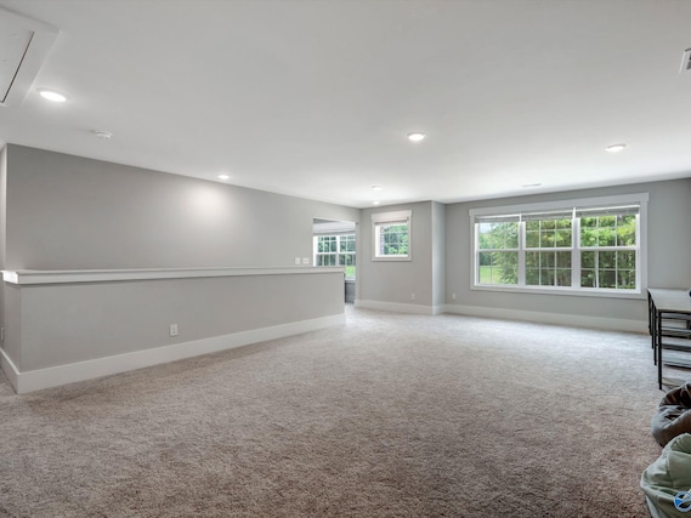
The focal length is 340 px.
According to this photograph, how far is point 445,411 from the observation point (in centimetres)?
255

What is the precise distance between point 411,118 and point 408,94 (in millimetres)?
455

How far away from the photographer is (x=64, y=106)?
112 inches

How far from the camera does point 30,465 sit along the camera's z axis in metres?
1.99

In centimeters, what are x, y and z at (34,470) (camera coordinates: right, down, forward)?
(-168, 115, 195)

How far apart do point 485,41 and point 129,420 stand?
3.35 m

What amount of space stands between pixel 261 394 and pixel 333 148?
262cm

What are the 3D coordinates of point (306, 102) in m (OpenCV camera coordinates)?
(-0.30, -1.23, 2.72)

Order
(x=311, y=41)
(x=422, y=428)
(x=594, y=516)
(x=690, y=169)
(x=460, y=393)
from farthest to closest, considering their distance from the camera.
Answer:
1. (x=690, y=169)
2. (x=460, y=393)
3. (x=422, y=428)
4. (x=311, y=41)
5. (x=594, y=516)

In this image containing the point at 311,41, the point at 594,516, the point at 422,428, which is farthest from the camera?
the point at 422,428

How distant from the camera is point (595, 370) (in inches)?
135

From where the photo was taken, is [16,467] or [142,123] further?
[142,123]

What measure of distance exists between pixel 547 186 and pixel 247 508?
593 cm

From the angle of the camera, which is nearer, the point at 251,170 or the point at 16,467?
the point at 16,467

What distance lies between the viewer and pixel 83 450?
83.6 inches

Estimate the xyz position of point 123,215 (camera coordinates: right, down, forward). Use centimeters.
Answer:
(-282, -56, 451)

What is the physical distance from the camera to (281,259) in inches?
252

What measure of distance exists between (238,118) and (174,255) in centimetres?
273

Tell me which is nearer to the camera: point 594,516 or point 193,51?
point 594,516

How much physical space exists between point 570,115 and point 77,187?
17.1ft

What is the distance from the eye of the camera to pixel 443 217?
740 cm

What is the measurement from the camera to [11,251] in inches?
146

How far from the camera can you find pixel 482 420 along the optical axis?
7.87 ft
